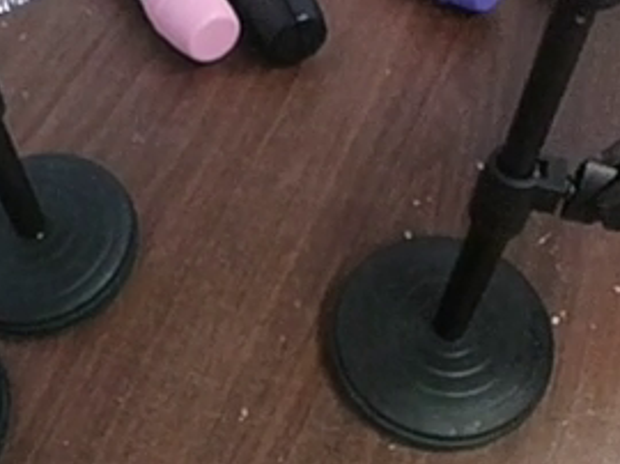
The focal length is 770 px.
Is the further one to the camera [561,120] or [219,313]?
[561,120]

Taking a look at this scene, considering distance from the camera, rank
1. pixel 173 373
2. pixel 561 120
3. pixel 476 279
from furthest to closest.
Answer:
pixel 561 120
pixel 173 373
pixel 476 279

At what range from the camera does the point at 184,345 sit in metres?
0.38

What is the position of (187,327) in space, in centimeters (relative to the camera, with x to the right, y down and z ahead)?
(-6.1, 4.7, 38.0)

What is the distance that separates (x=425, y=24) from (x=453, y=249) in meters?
0.18

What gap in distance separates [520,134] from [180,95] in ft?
0.89

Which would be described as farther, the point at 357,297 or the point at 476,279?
the point at 357,297

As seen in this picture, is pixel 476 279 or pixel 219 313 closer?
pixel 476 279

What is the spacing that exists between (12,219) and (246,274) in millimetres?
123

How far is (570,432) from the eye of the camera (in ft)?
1.17

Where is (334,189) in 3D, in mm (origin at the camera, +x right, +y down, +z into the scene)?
(13, -23, 427)

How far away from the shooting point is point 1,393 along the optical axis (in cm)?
34.6

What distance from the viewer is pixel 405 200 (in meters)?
0.42

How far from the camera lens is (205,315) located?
0.38 metres

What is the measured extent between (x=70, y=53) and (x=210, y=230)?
17.1cm

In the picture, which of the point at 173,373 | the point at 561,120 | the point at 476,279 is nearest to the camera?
the point at 476,279

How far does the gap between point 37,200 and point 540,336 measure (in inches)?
10.58

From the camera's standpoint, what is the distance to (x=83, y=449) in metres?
0.34

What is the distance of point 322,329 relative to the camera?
0.38 meters

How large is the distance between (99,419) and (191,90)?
209 mm

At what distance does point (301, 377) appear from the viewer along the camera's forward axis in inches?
14.45

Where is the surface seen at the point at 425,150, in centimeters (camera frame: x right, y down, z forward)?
(6.7, -4.7, 44.4)

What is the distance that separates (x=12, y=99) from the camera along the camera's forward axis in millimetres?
459
